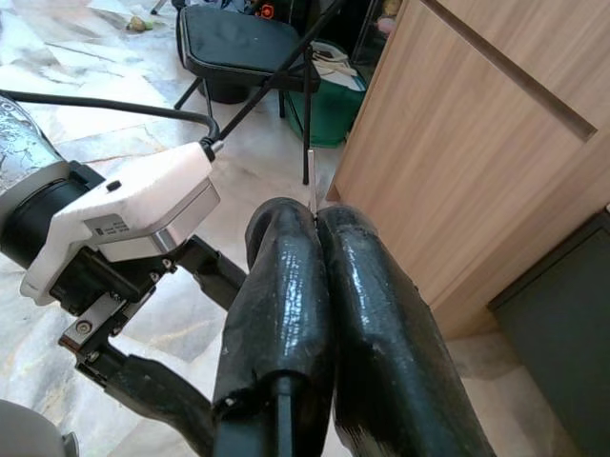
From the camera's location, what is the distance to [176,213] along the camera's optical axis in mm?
140

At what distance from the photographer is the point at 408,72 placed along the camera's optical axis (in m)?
0.873

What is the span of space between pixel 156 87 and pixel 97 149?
44.6 cm

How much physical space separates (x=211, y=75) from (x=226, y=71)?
43 mm

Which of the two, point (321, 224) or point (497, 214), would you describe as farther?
point (497, 214)

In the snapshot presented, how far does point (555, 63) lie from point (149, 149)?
1.131 meters

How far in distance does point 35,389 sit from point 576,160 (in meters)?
1.037

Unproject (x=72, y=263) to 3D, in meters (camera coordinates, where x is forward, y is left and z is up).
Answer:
(0.161, 0.097, -0.018)

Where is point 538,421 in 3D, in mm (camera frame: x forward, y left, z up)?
(936, -585, -495)

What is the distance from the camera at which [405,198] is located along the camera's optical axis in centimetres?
90.5

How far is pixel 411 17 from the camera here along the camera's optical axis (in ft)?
2.801

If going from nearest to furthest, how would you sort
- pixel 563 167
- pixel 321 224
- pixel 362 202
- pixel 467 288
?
pixel 321 224
pixel 563 167
pixel 467 288
pixel 362 202

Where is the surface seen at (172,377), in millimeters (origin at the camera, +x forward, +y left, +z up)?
(169, 58, -69)

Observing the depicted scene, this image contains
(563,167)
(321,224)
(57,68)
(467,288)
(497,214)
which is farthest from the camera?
(57,68)

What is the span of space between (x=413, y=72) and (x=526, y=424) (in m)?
0.888

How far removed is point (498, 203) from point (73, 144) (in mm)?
1214

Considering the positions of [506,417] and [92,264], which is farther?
[506,417]

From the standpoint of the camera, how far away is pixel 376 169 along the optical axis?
1.008 meters

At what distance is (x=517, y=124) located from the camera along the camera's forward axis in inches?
24.46

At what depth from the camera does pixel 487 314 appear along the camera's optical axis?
0.933m

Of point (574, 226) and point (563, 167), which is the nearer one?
point (563, 167)

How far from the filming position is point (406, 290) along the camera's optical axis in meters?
0.065

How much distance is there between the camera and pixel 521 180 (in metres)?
0.617
